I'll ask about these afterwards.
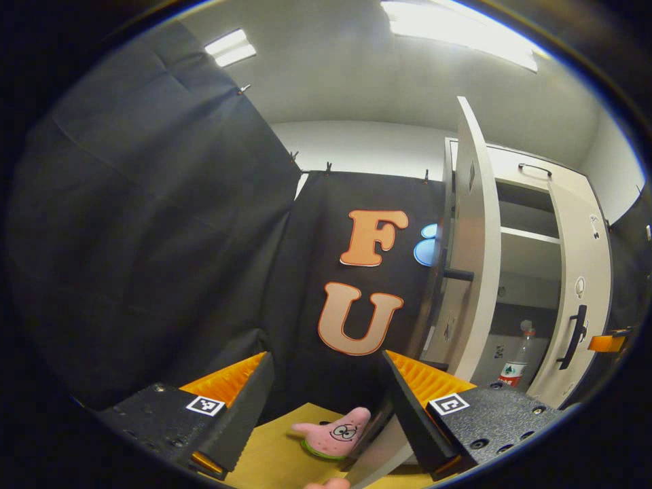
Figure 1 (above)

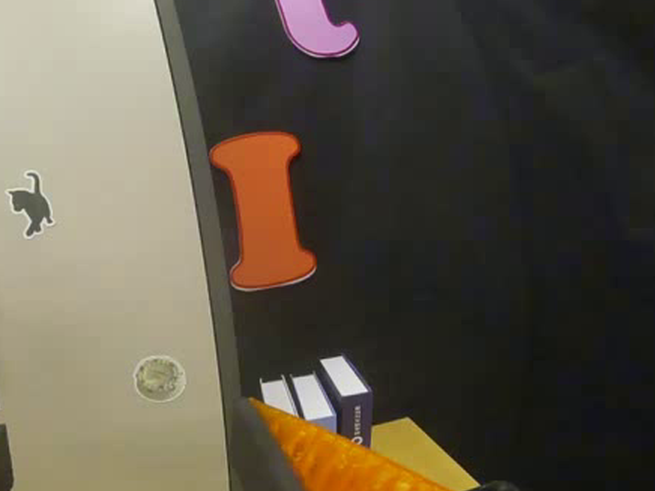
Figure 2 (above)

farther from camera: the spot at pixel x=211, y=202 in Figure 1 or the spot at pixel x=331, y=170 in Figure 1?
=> the spot at pixel x=331, y=170 in Figure 1
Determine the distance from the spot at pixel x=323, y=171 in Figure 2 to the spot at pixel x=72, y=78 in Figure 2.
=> 59 cm
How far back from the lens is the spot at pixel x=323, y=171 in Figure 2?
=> 89 cm
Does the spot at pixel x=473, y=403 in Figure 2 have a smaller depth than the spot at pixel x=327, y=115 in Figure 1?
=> yes
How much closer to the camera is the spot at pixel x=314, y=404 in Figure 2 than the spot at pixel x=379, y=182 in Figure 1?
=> 51 cm
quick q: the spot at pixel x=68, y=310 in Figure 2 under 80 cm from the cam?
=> yes
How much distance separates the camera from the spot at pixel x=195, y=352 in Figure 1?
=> 50 cm
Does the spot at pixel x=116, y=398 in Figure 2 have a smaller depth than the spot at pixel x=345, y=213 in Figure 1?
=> yes
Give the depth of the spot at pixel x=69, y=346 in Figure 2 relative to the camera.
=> 34 cm
